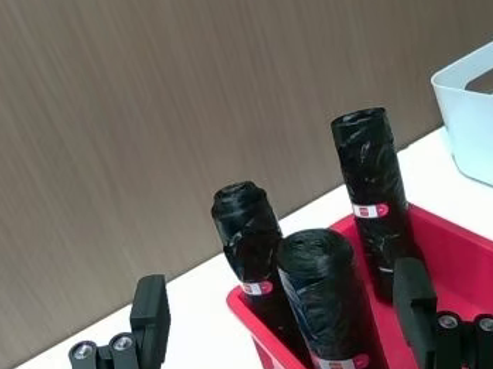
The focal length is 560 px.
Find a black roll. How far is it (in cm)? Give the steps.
Location: (317, 262)
Edge pixels: (303, 332), (370, 311)
Size in the image = √((370 - 303)² + (332 - 311)²) = 70 px
Actual size ≈ 4.0 cm
Depth = focal length × actual size / size in the image = 560 × 4.0 / 70 = 32.0 cm
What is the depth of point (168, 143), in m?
0.576
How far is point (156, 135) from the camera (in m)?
0.568
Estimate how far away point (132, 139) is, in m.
0.558
